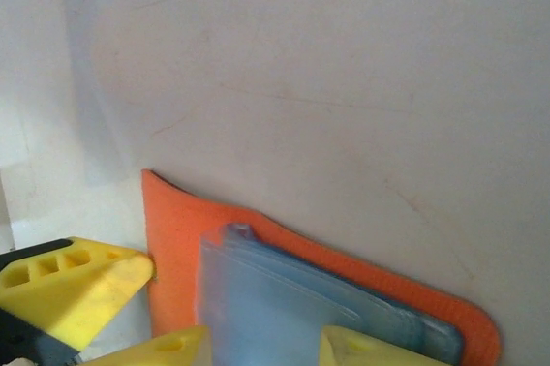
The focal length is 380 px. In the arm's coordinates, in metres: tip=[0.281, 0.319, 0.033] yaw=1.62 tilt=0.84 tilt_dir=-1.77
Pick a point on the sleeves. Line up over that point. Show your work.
Sleeves: at (281, 314)
Spot straight below the gripper: (302, 322)
Offset right in the image ~ -0.008 m
Offset up in the image ~ -0.001 m
Image right, in the arm's axes = (cos(yaw), sin(yaw)) = (cos(1.62), sin(1.62)) = (-0.049, 0.999)
Image up, in the arm's axes = (-sin(yaw), cos(yaw)) = (-0.999, -0.049)
Move = offset right * image right + offset up * image up = -0.008 * (-0.049, 0.999) + (-0.001) * (-0.999, -0.049) = (0.001, -0.008) m
New position = tip + move = (0.281, 0.319) + (0.001, -0.008) = (0.282, 0.311) m
Length of the move = sqrt(0.001**2 + (-0.008)**2) = 0.008 m
Lined up to begin with (within 0.02 m)? 0.008 < 0.02, so yes
